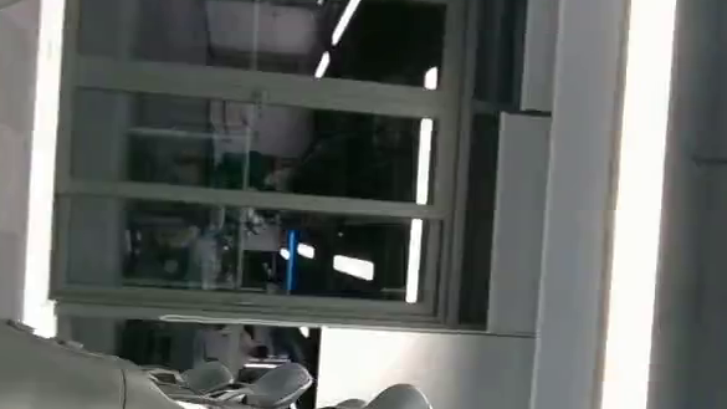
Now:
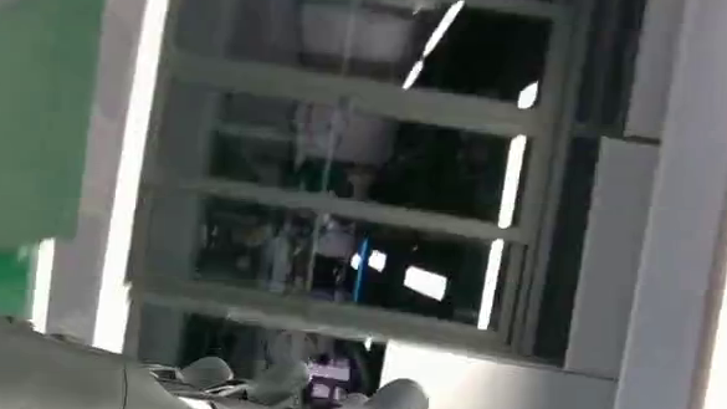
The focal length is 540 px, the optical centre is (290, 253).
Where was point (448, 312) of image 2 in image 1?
[377, 291]
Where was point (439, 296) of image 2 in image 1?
[368, 277]
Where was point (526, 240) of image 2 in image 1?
[441, 216]
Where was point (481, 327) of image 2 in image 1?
[409, 302]
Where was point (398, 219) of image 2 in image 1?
[320, 207]
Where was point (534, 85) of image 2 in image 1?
[436, 68]
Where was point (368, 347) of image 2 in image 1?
[304, 333]
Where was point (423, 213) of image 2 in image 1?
[343, 198]
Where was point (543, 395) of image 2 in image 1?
[471, 357]
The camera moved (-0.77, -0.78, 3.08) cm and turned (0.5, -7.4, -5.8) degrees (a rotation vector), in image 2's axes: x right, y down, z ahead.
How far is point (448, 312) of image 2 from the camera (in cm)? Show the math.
Match in image 1: (377, 291)
Lens distortion: small
Without the rotation = (377, 291) rotated by (-0.5, 7.4, 5.8) degrees = (446, 309)
Disparity in y = 309 - 312 = -3 px, too small to triangulate
Depth ~ 329.2 cm
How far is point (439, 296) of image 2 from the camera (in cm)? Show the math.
Match in image 1: (368, 277)
Lens distortion: small
Without the rotation = (368, 277) rotated by (-0.5, 7.4, 5.8) degrees = (438, 294)
Disparity in y = 294 - 296 = -2 px, too small to triangulate
Depth ~ 330.0 cm
